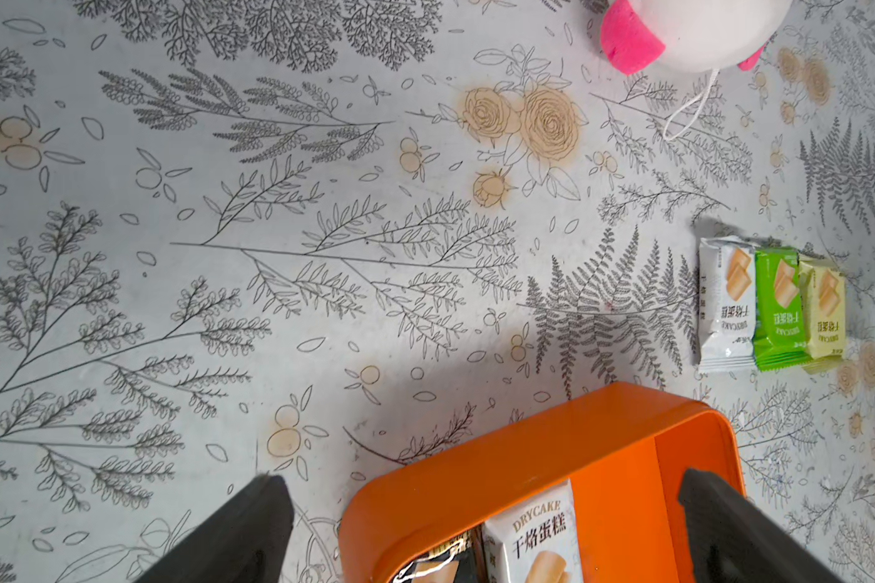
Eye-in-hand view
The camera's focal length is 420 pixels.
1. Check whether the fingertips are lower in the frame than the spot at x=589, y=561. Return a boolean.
false
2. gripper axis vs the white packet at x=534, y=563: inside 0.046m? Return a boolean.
false
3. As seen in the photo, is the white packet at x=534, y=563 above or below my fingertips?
below
